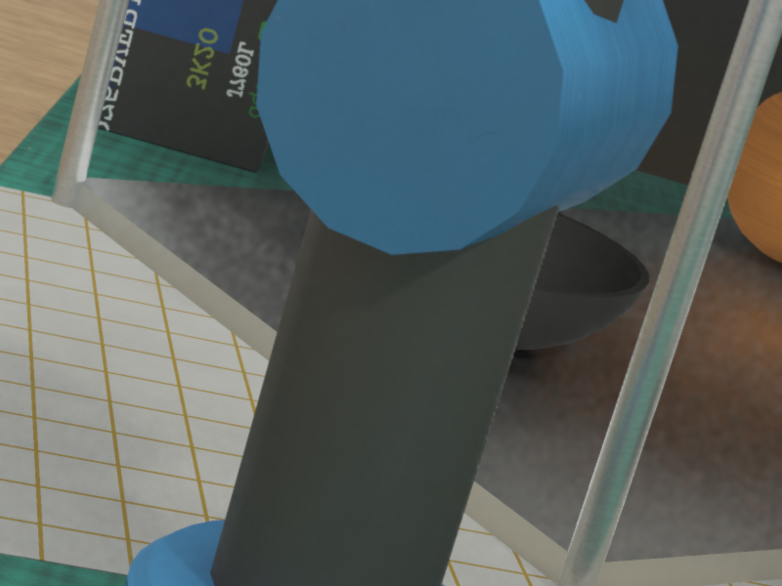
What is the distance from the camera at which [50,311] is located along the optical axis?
69.3 cm

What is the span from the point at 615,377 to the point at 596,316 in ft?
0.114

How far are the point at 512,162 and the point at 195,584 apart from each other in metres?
0.120

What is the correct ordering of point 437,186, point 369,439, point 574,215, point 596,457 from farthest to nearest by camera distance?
point 574,215
point 596,457
point 369,439
point 437,186

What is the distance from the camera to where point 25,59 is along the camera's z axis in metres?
3.799

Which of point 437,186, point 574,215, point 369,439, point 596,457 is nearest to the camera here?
point 437,186

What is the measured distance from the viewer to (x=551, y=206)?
0.434 meters

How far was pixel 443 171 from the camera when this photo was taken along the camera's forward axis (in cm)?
41.0

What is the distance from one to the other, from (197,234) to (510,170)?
0.379 m

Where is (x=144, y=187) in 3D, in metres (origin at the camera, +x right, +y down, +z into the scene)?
(-0.088, -0.038, 0.809)

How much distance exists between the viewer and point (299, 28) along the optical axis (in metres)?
0.417

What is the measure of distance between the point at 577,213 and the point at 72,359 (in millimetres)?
336

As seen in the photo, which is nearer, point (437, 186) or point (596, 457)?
point (437, 186)

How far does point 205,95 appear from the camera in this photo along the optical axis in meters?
0.897

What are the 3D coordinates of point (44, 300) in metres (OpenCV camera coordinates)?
(-0.107, 0.002, 0.701)

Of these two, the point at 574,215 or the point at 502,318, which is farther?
the point at 574,215

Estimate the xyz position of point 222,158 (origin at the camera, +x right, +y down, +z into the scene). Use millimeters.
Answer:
(-67, -53, 904)

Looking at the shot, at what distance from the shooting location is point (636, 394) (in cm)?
57.6

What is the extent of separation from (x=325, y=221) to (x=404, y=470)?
5.4 cm

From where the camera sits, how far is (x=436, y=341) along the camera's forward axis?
432 millimetres

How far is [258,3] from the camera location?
2.905ft

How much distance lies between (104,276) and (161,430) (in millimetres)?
120
